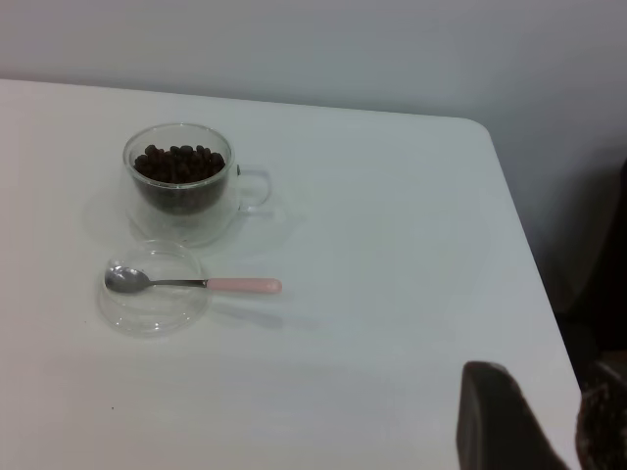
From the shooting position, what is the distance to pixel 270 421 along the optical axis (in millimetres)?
406

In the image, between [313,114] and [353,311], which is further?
[313,114]

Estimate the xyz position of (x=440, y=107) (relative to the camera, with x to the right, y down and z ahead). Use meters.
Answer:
(0.156, -0.159, 0.710)

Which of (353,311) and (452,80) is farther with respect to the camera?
(452,80)

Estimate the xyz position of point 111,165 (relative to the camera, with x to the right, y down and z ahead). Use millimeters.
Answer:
(-184, -70, 561)

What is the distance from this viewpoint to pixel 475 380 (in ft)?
0.371

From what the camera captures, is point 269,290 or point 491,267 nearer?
point 269,290

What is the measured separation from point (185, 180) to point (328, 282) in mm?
146

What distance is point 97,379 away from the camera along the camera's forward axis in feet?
1.357

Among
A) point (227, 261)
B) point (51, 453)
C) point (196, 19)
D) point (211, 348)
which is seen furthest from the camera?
point (196, 19)

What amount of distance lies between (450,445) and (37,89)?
1.742 feet

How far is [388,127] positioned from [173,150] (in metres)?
0.251

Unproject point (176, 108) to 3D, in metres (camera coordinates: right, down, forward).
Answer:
(-0.140, -0.141, 0.635)

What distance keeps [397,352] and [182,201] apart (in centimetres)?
20.7

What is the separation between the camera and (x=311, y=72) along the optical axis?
0.677 meters

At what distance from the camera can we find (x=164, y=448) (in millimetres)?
386

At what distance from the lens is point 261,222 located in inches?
20.96

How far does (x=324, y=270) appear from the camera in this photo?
503 mm

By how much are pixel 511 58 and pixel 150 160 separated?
414mm

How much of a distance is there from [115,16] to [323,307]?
0.390m

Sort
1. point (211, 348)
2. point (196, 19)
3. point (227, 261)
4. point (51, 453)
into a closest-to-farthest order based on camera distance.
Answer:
point (51, 453), point (211, 348), point (227, 261), point (196, 19)

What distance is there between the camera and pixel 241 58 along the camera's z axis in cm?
66.4

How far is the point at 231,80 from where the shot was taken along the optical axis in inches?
26.98
